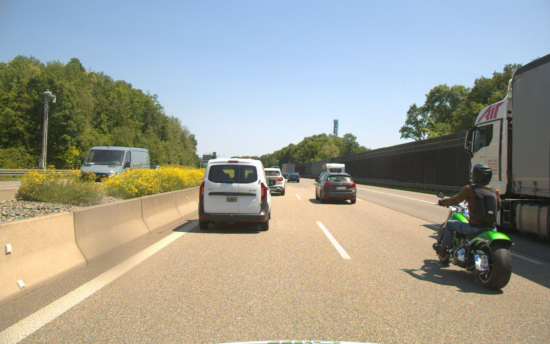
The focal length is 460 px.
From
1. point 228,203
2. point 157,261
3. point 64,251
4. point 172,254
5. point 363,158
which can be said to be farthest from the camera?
point 363,158

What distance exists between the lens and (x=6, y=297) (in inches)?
202

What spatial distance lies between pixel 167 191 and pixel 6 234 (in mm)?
9790

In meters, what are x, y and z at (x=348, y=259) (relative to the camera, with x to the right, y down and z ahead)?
(1.24, 1.55, 8.38)

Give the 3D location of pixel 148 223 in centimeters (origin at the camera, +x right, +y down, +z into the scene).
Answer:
(-310, 123, 1096)

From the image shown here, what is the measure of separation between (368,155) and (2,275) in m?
69.3

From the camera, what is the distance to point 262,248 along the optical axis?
9417 millimetres

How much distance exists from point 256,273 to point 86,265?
261 centimetres

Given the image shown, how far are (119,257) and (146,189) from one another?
14.5 ft

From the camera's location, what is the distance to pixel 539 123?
34.3ft

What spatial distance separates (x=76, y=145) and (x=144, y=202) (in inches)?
2082

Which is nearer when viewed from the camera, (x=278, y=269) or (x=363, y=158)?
(x=278, y=269)

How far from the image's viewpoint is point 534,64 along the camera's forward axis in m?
10.7

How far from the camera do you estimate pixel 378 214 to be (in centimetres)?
1729

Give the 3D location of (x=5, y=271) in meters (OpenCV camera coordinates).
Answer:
(-3.14, 1.11, 5.30)

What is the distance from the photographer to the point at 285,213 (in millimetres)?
17255

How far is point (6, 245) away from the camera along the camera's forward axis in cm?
536

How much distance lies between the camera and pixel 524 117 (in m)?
11.1

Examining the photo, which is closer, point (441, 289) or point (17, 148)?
point (441, 289)

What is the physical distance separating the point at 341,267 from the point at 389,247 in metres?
2.58

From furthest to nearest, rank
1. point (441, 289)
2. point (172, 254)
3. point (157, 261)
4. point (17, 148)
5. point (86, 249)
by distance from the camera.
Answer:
point (17, 148)
point (172, 254)
point (157, 261)
point (86, 249)
point (441, 289)

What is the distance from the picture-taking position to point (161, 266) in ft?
24.4
